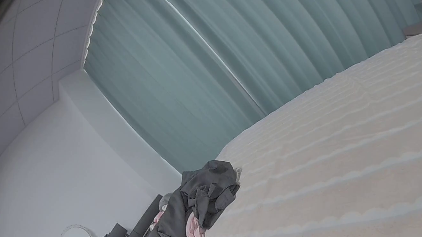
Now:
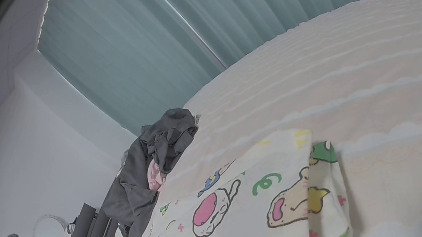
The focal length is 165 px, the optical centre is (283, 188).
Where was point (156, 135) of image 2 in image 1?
[198, 189]
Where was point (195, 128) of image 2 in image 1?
[236, 185]
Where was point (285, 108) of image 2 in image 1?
[342, 201]
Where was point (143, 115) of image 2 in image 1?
[183, 150]
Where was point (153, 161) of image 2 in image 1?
[193, 215]
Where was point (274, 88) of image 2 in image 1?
[324, 164]
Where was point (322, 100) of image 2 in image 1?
[385, 201]
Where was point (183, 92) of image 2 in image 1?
[222, 133]
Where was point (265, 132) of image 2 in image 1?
[321, 228]
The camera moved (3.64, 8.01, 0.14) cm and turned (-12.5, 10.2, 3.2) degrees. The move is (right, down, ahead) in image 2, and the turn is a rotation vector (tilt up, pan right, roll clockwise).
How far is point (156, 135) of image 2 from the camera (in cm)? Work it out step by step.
In image 1: (198, 189)
Lens distortion: too large to triangulate
Depth by eye ≈ 39.7 cm
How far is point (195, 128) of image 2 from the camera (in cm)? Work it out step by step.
In image 1: (236, 185)
Lens distortion: too large to triangulate
Depth by eye ≈ 44.5 cm
